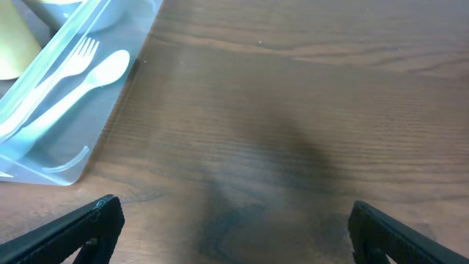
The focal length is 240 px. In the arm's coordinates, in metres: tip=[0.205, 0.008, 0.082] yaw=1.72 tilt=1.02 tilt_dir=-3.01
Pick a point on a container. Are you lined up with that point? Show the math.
Container: at (66, 158)
Going straight down, the gripper lands at: (227, 251)
Gap right in the picture ≈ -0.142 m
Gap up in the picture ≈ 0.070 m
Picture right, in the arm's axes = (cos(yaw), sin(yaw)) = (cos(1.72), sin(1.72)) = (-0.149, 0.989)
Picture up, in the arm's axes = (-sin(yaw), cos(yaw)) = (-0.989, -0.149)
Move = gap right × picture right + gap up × picture up = -0.142 × (-0.149, 0.989) + 0.070 × (-0.989, -0.149) = (-0.048, -0.151) m
Target = tip + move = (0.205, 0.008) + (-0.048, -0.151) = (0.157, -0.143) m
Distance to move = √((-0.048)² + (-0.151)²) = 0.158 m
Lined up (within 0.02 m)? 0.158 ≥ 0.02, so no
